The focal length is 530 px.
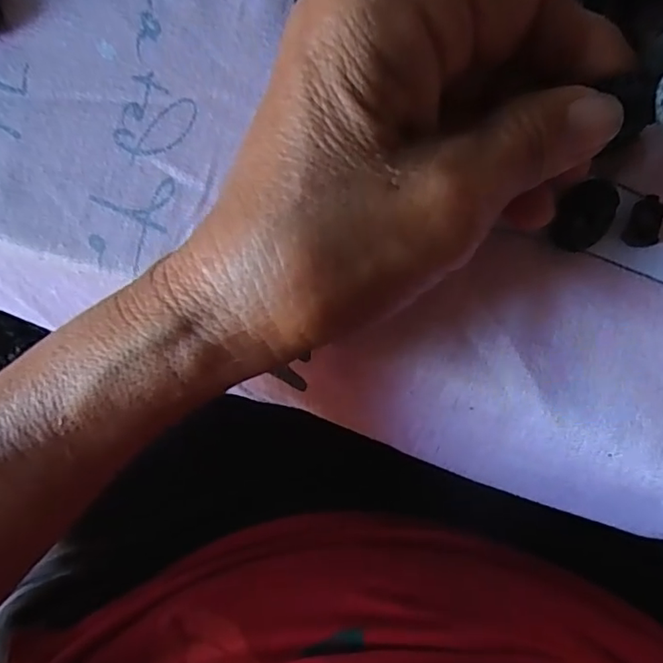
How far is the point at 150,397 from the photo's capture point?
0.132 metres

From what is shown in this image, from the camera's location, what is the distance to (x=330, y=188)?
117 mm

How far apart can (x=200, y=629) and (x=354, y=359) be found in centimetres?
11.6

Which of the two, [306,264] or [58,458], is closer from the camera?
[306,264]

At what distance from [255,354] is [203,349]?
0.012 meters

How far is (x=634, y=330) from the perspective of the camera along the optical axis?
0.571 feet

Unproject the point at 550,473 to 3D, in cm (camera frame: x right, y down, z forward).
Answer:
(8.2, 5.3, 18.8)

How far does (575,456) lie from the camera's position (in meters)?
0.180

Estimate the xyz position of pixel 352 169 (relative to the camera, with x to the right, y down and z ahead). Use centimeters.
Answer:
(0.5, -3.4, 11.8)

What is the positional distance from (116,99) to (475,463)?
7.20 inches

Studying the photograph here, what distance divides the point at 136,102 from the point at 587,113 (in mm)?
144

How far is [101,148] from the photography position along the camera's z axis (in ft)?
0.640

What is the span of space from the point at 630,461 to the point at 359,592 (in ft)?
0.359

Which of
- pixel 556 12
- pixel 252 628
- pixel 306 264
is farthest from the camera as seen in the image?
pixel 252 628

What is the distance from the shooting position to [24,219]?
0.649ft

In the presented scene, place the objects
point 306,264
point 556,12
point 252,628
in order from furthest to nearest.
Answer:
1. point 252,628
2. point 556,12
3. point 306,264

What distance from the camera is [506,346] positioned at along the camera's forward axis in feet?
0.585

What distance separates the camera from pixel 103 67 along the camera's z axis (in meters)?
0.195

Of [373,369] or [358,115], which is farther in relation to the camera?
[373,369]

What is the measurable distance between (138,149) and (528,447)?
0.565ft

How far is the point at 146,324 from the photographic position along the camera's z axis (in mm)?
126

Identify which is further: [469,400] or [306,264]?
[469,400]

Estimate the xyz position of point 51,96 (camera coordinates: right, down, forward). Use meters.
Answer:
(-0.094, -0.079, 0.198)
